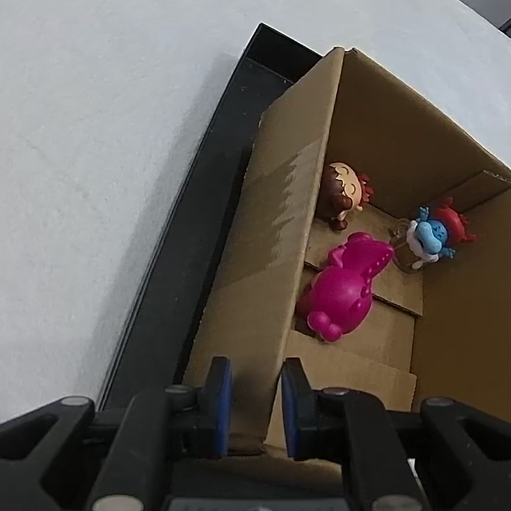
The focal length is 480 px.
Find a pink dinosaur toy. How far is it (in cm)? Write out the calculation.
Pixel: (335, 303)
Endpoints: (316, 334), (374, 239)
Size in the image = √((374 - 316)² + (334 - 239)²) = 111 px
Actual size ≈ 6.2 cm
Depth = focal length × actual size / size in the image = 480 × 6.2 / 111 = 26.8 cm
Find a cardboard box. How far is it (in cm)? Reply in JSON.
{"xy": [442, 329], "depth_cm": 28.7}
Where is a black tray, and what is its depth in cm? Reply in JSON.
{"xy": [161, 329], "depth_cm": 23.8}
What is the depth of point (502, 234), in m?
0.276
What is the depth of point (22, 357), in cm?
20.5
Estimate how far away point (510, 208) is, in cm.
27.8
